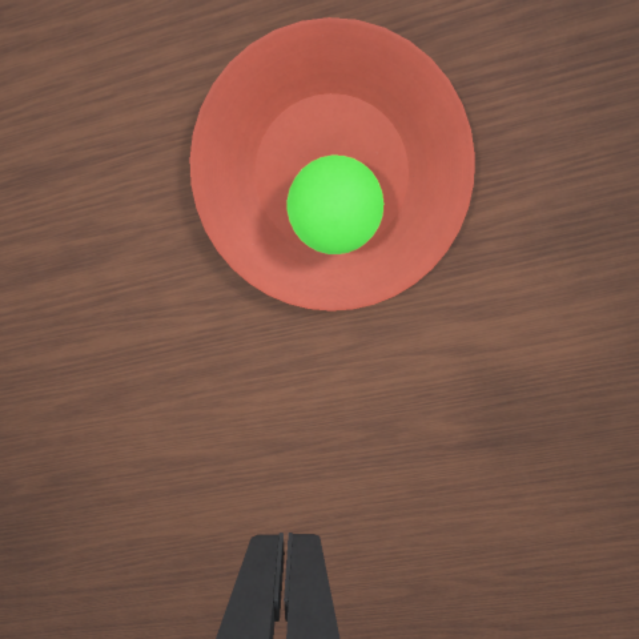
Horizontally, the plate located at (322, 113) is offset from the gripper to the right.
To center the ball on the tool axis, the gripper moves 0.018 meters right and 0.041 meters up.
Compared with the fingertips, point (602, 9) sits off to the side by 0.189 meters right.
